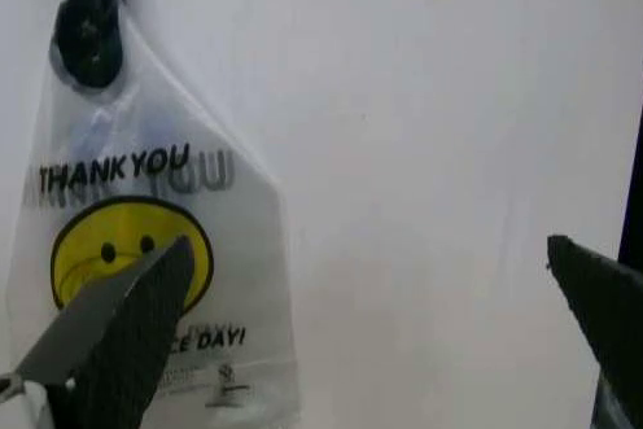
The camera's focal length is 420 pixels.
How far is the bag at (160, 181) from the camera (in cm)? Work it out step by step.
Physical size ≈ 23.9 cm
Endpoints: (24, 191), (265, 175)
Size in the image = √((265 − 24)² + (191 − 175)²) = 242 px
Distance = focal length × physical size ÷ size in the image = 420 × 23.9 ÷ 242 = 41.5 cm
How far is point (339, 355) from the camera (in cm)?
46.4
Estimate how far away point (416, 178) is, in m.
0.41
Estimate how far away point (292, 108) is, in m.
0.40
